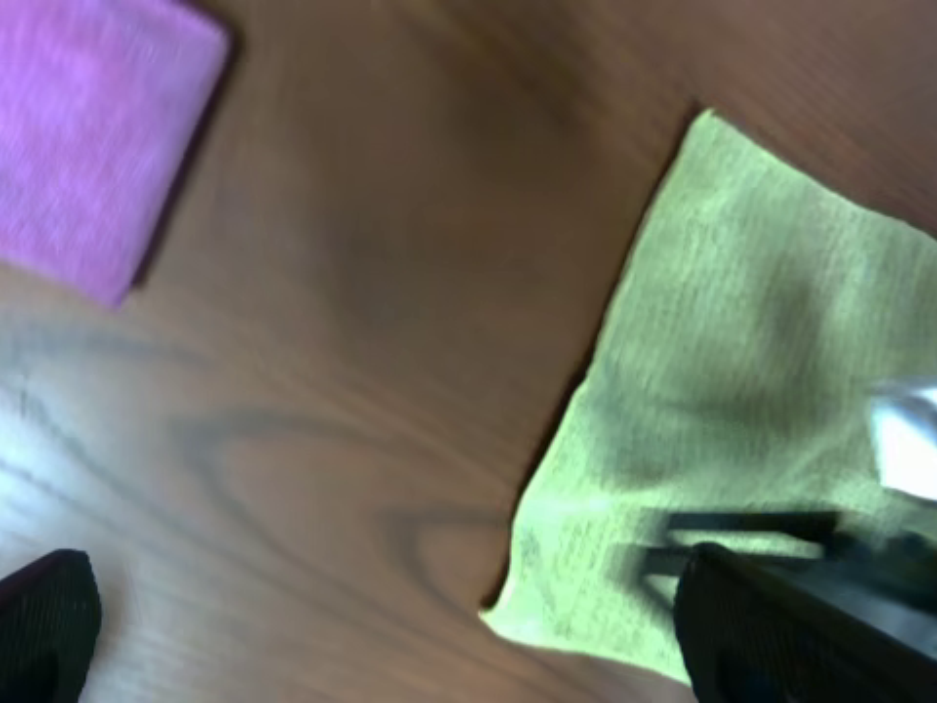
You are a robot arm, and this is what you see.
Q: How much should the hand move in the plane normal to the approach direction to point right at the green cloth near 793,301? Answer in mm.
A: 241 to the right, 61 down
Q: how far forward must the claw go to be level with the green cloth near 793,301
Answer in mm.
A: 269
